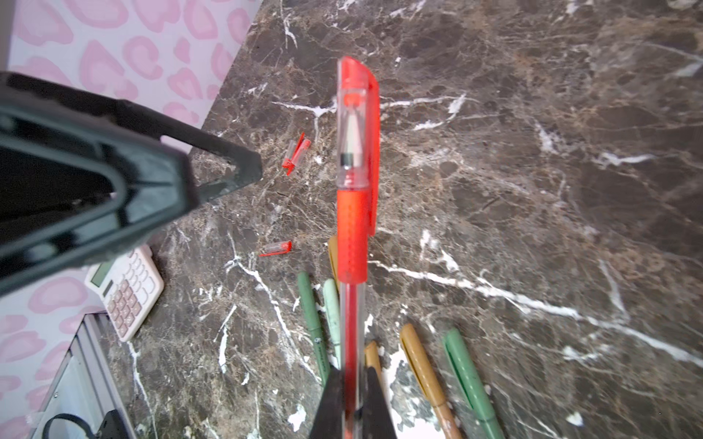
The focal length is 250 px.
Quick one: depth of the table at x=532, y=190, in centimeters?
I'd estimate 20.5 cm.
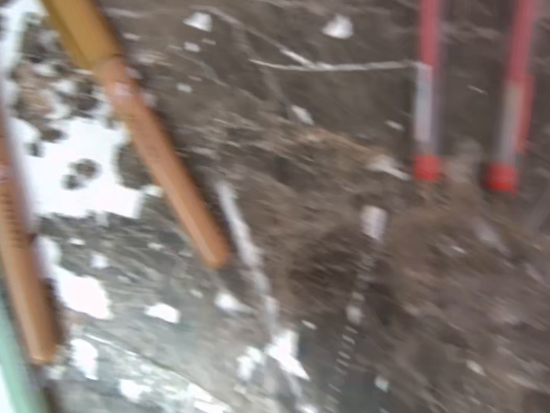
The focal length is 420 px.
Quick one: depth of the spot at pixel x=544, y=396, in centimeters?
I'd estimate 16.6 cm.
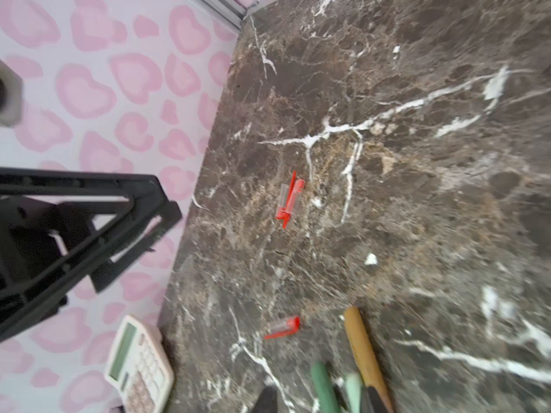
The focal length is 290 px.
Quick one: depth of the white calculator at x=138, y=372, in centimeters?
I'd estimate 47.4 cm.
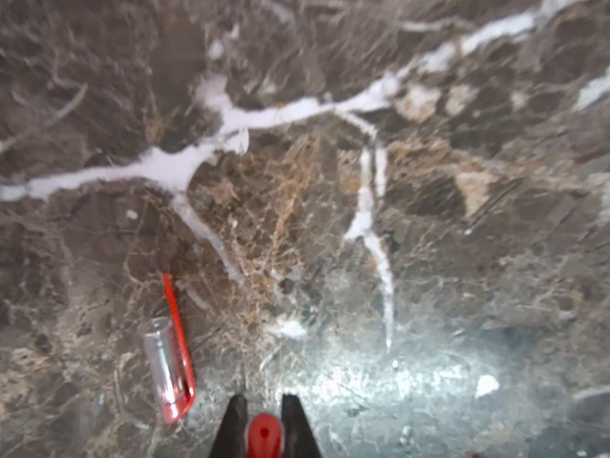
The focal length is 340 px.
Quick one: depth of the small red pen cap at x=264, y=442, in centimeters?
I'd estimate 8.4 cm.
